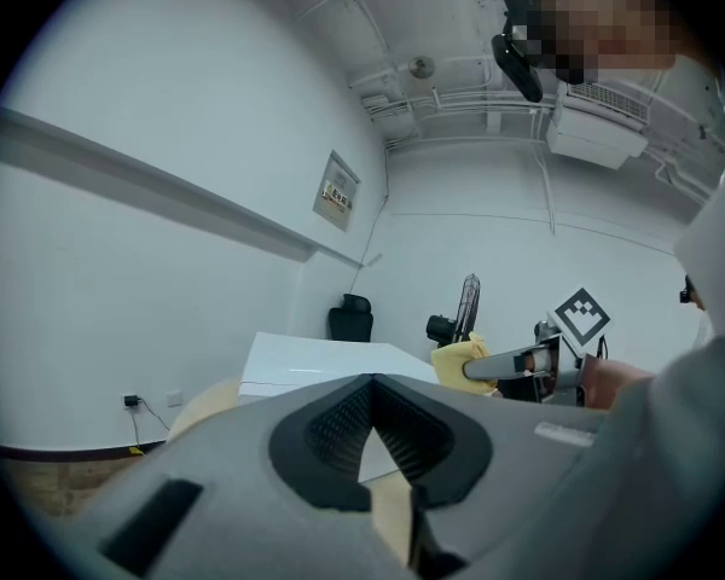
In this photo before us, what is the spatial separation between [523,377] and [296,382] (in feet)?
1.06

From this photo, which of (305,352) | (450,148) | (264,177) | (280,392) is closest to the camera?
(280,392)

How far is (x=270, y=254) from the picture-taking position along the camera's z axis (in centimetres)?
116.4

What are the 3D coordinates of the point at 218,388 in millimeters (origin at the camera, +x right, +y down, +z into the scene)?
(-512, 348, 504)

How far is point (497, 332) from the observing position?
1.30m

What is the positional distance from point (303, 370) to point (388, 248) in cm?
171.9

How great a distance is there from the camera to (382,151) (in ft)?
6.02

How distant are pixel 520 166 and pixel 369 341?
7.927 feet

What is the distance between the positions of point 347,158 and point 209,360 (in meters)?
1.83

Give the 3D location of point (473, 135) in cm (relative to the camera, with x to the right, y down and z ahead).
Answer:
(120.6, -170.2, 145.3)

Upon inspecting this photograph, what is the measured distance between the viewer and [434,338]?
1.14 metres

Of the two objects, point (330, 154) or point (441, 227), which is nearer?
point (330, 154)

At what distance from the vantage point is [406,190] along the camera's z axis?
1.86 metres

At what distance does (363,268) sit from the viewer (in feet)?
6.36

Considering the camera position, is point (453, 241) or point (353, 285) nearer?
point (453, 241)

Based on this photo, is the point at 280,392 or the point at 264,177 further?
the point at 264,177

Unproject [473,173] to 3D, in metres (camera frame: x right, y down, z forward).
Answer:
(1.138, -1.212, 1.521)

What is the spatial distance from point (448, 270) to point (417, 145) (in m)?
1.60

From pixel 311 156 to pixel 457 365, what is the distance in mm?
1436

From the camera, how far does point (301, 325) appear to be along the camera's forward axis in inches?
54.58

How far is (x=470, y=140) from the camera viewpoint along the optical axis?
150.6 centimetres

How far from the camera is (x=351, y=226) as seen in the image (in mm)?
1618

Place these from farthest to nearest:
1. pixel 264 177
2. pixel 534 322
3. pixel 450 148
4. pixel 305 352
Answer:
pixel 450 148
pixel 534 322
pixel 264 177
pixel 305 352
